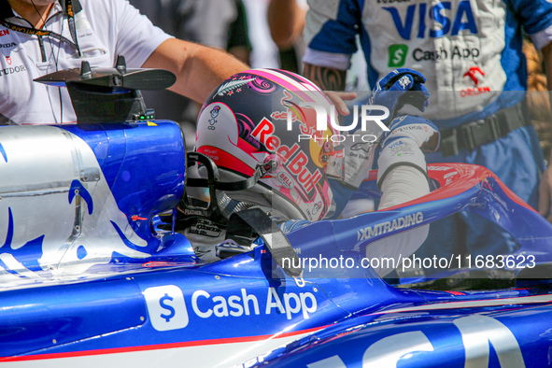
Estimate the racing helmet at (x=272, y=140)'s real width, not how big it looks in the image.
Something like 25 cm.
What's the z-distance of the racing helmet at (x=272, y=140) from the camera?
The racing helmet at (x=272, y=140) sits about 151 cm away.
